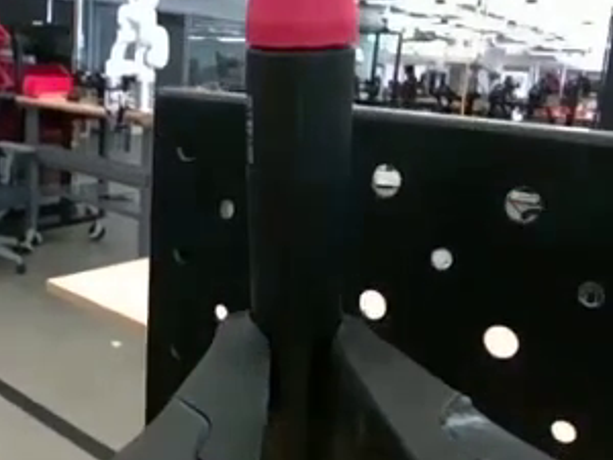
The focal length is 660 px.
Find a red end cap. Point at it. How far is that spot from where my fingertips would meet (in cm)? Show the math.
Where the fingertips would meet: pixel (295, 337), depth ≈ 10.9 cm
Red end cap: pixel (303, 17), depth ≈ 8.0 cm
Ahead = object depth - fingertip depth = 8.0 - 10.9 = -2.9 cm
Right of the fingertips ≈ -0.2 cm
Down from the fingertips ≈ -4.4 cm
Total distance = √(ahead² + right² + down²) = √((-2.9)² + (-0.2)² + (-4.4)²) = 5.3 cm
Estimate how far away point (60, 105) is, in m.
3.691
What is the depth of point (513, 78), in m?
4.302
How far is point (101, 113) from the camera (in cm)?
348.0
